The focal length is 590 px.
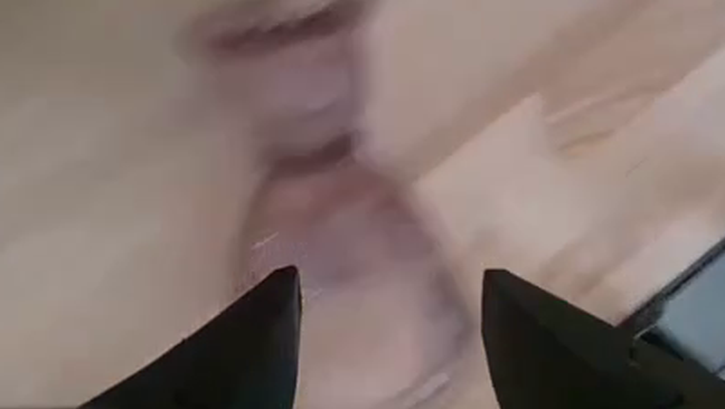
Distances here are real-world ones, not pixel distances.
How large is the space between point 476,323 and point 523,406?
0.189 metres

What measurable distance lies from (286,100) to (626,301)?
0.277 metres

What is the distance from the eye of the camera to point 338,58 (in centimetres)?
15.7

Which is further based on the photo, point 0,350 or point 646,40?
point 646,40

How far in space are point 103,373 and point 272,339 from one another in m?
0.119

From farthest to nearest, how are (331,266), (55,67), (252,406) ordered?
(331,266), (55,67), (252,406)

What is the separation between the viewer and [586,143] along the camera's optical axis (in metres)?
0.243

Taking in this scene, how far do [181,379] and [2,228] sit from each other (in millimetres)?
95

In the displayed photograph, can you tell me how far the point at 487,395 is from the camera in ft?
1.055

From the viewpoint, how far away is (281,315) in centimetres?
8.4

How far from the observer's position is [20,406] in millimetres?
167

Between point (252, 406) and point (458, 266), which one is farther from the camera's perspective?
point (458, 266)

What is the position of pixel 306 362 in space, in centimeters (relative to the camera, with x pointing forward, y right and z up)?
(22.0, -2.2, -6.0)

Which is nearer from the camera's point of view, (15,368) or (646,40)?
(15,368)

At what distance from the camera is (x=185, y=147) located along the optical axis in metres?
0.147

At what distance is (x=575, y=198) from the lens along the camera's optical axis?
10.26 inches

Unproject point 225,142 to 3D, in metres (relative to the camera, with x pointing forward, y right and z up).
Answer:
(0.152, -0.036, 0.016)

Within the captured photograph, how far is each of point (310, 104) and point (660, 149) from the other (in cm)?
19.5

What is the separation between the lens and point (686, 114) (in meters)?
0.273

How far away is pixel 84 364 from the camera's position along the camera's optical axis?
16.6cm

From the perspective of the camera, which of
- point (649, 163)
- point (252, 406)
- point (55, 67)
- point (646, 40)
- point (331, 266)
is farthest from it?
point (649, 163)

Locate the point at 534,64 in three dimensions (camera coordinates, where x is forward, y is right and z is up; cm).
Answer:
(20.1, 5.8, 4.8)
